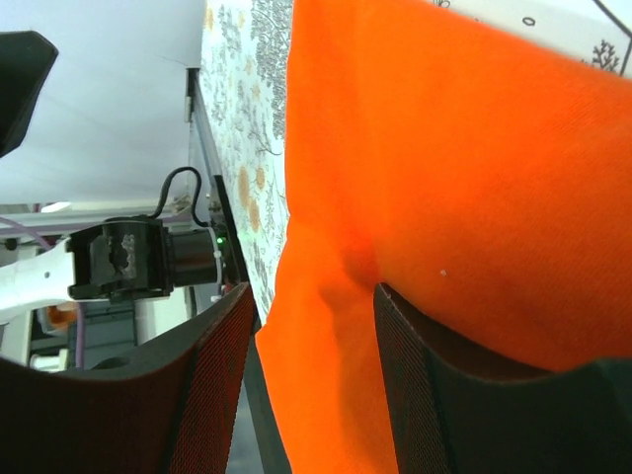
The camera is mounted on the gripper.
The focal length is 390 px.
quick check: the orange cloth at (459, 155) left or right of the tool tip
Right.
